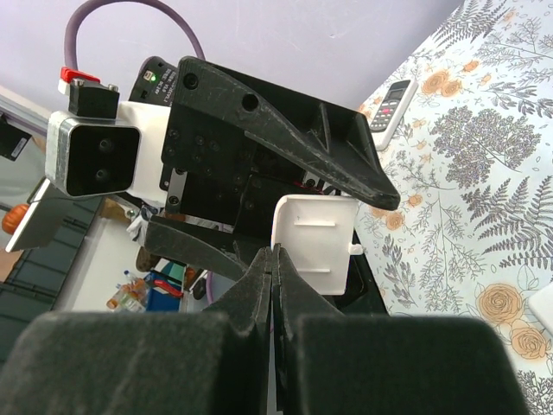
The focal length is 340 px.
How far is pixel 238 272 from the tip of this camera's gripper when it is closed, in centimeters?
3.7

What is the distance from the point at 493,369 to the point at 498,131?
1.534 feet

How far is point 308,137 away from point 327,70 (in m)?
0.559

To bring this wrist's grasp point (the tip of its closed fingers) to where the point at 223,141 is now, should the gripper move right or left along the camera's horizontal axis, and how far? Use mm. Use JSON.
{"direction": "left", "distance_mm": 29}

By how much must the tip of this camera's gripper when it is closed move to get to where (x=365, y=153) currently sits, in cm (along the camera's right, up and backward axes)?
(4.4, 4.7, -1.3)

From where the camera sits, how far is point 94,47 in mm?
591

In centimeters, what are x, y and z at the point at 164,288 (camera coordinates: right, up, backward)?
(-32.7, -22.4, -98.7)

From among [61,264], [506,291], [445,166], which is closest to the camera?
[506,291]

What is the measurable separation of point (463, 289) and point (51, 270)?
272.0 cm

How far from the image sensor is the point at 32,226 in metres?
0.840

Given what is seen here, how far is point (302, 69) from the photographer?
25.77 inches

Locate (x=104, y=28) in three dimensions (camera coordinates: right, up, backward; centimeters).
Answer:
(-29.3, 31.1, -57.3)

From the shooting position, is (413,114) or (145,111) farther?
(413,114)

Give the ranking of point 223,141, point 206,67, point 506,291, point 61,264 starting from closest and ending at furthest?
point 206,67, point 223,141, point 506,291, point 61,264

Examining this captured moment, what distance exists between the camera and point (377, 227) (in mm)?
495

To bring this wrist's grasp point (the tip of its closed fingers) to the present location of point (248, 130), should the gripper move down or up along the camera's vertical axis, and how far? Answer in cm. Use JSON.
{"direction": "up", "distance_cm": 5.7}

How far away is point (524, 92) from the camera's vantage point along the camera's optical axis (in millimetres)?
405

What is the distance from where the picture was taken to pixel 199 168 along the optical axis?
0.197 metres

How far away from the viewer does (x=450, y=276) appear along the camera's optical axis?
1.231 ft

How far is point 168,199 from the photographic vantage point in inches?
8.17

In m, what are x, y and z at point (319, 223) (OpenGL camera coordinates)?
(0.018, -0.005, -0.141)

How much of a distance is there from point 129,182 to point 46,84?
58.0 centimetres

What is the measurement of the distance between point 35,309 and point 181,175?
8.832ft

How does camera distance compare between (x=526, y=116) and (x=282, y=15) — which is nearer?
(x=526, y=116)

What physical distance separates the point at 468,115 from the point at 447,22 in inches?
9.35

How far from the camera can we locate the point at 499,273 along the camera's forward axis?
0.337m

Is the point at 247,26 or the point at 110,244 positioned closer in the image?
the point at 247,26
